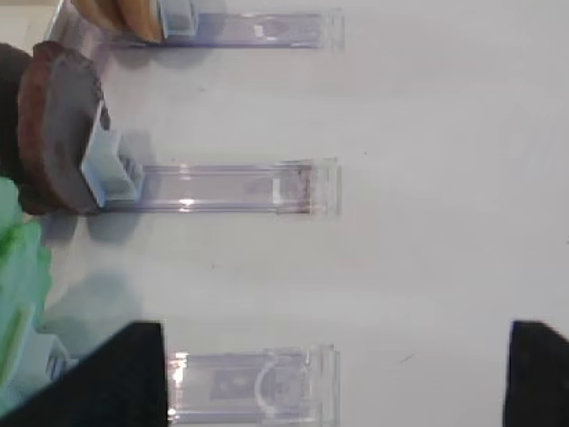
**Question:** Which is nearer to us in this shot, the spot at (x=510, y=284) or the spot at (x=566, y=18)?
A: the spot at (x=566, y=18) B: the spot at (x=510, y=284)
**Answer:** B: the spot at (x=510, y=284)

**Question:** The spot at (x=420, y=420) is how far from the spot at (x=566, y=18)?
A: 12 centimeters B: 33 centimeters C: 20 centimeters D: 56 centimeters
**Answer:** B: 33 centimeters

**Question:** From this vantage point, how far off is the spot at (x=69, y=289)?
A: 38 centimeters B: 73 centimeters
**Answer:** A: 38 centimeters

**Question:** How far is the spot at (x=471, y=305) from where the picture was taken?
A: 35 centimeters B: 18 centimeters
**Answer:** A: 35 centimeters

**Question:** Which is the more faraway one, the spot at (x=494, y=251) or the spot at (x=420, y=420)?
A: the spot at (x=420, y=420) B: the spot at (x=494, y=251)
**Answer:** B: the spot at (x=494, y=251)

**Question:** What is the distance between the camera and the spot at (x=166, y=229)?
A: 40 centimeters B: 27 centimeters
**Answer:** A: 40 centimeters

